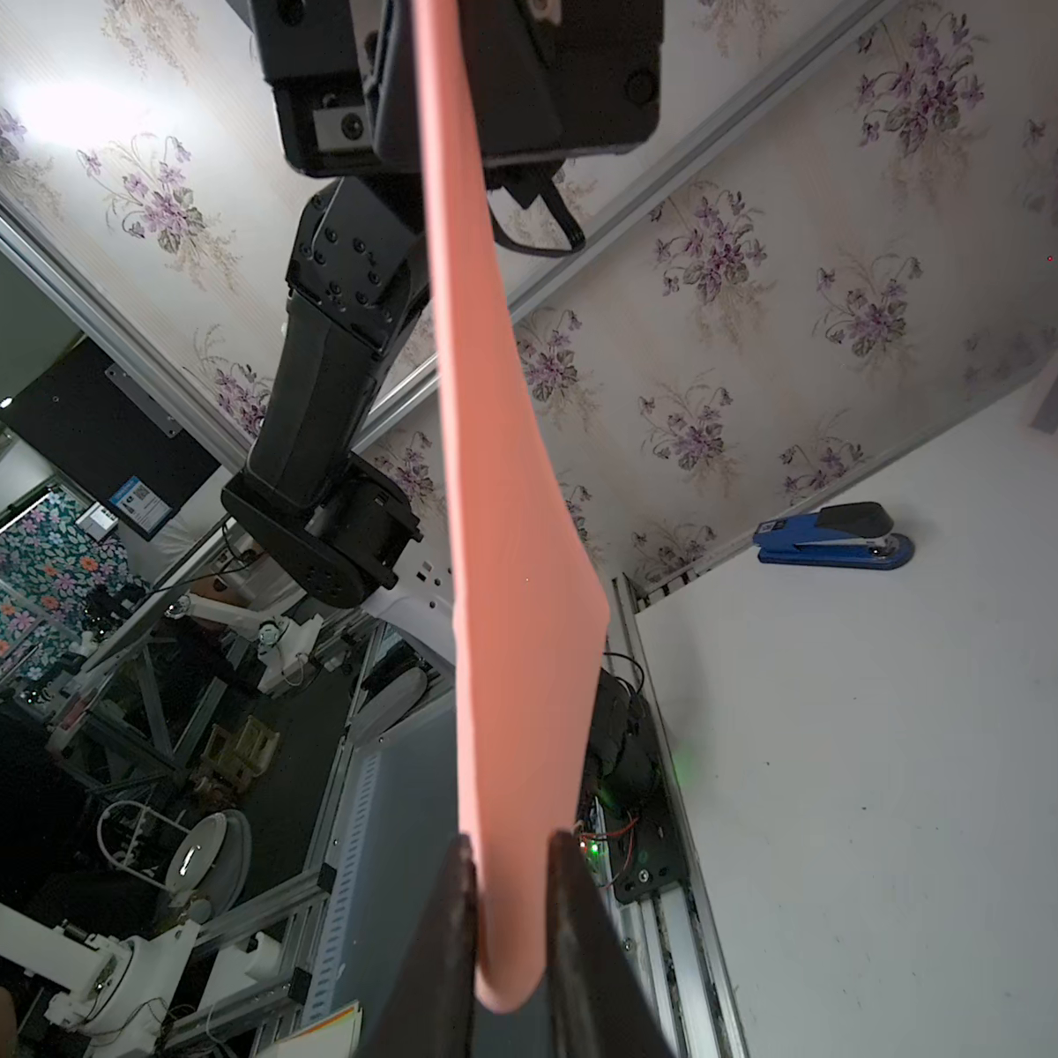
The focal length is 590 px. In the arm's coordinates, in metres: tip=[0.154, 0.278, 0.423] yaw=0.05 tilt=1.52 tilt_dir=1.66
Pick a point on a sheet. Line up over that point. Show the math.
Sheet: at (507, 551)
Going straight down, the gripper lands at: (502, 864)
Error right in the image: about 0.023 m
Error up in the image: about 0.026 m
Image right, in the arm's axes = (cos(yaw), sin(yaw)) = (cos(0.05), sin(0.05)) = (0.999, 0.050)
Image up, in the arm's axes = (-sin(yaw), cos(yaw)) = (-0.050, 0.999)
Move = error right * image right + error up * image up = 0.023 * (0.999, 0.050) + 0.026 * (-0.050, 0.999) = (0.022, 0.027) m
New position = tip + move = (0.154, 0.278) + (0.022, 0.027) = (0.176, 0.305) m
Distance to move = sqrt(0.022^2 + 0.027^2) = 0.035 m
Lined up already (within 0.02 m)? 0.035 >= 0.02, so no
